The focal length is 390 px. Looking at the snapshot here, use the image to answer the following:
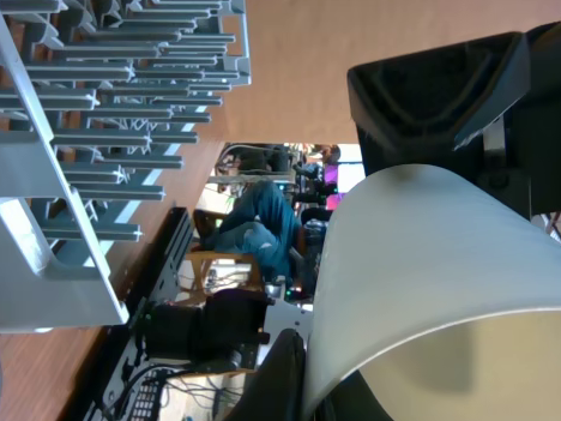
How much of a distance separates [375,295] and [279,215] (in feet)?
8.189

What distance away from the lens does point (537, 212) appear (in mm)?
169

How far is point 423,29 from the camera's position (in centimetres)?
72.9

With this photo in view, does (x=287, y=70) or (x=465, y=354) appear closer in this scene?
(x=465, y=354)

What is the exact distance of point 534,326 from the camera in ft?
0.319

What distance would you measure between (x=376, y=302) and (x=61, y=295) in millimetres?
256

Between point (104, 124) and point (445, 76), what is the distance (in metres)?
0.381

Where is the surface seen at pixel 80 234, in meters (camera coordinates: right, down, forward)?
(-0.115, 0.014, 0.231)

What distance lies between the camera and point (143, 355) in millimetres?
465

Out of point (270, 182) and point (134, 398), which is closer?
point (134, 398)

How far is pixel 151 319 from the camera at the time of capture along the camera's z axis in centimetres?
45.3

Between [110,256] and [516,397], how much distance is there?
421 millimetres

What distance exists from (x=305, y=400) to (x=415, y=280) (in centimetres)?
2.9

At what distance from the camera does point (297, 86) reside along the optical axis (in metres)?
0.827

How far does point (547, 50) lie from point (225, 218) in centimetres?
238.2

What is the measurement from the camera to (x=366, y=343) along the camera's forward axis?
0.199 feet

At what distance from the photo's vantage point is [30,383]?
0.327 m

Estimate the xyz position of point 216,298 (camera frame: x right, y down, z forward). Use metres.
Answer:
(-0.072, 0.100, 0.449)

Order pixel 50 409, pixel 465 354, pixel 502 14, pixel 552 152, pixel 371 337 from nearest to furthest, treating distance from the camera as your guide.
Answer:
1. pixel 371 337
2. pixel 465 354
3. pixel 552 152
4. pixel 50 409
5. pixel 502 14

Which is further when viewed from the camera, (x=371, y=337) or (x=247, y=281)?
(x=247, y=281)

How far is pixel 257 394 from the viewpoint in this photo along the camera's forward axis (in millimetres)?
62

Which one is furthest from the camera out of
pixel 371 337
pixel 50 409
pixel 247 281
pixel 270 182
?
pixel 270 182

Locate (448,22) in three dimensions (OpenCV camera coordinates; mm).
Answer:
(320, -357, 716)
